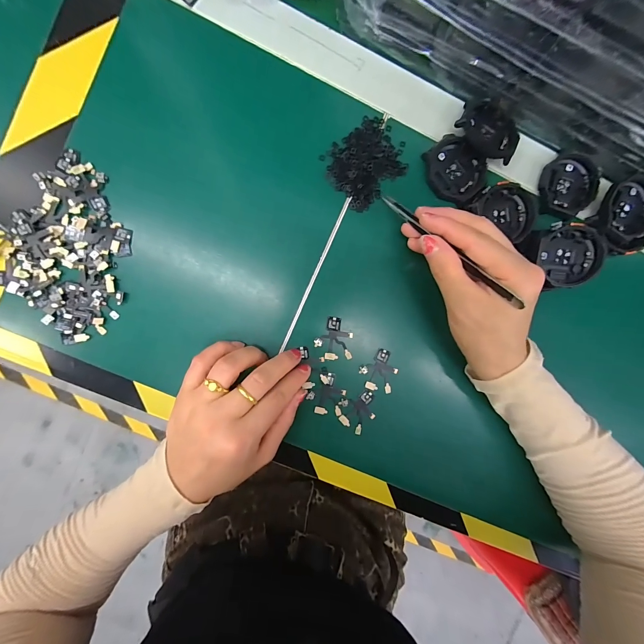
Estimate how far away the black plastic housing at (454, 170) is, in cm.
24.6
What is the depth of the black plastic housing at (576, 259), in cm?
24.3
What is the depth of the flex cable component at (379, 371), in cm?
25.1
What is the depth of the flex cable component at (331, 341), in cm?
24.7
